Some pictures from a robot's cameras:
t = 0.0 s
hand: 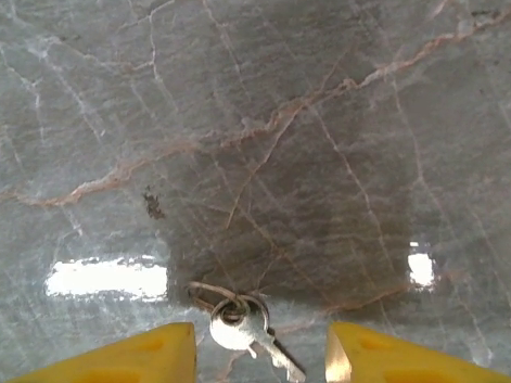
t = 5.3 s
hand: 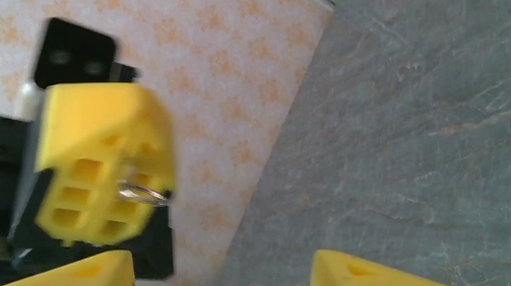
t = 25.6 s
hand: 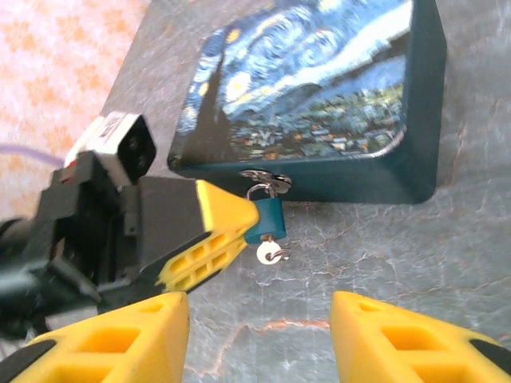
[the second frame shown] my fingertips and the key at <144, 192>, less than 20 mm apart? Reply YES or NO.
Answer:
NO.
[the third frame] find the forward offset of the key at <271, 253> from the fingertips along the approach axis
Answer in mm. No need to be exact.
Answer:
Around 79 mm forward.
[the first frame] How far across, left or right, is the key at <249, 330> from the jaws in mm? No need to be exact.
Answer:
Estimate: 3 mm to the left.
